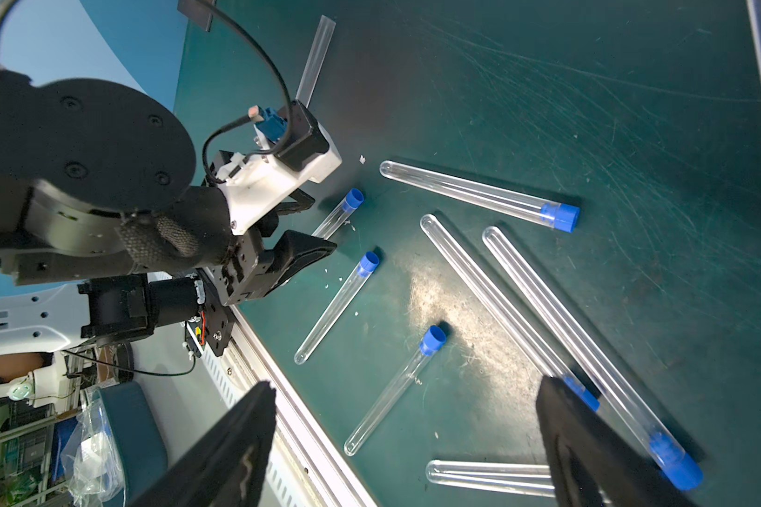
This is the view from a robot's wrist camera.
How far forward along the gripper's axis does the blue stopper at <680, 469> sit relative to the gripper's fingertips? about 3.0 cm
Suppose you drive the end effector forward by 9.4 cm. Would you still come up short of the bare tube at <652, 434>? no
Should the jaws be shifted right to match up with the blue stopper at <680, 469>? yes
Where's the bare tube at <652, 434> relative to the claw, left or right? right
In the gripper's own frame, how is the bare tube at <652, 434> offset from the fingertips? 13.9 cm to the right, then 8.8 cm down, then 4.5 cm forward
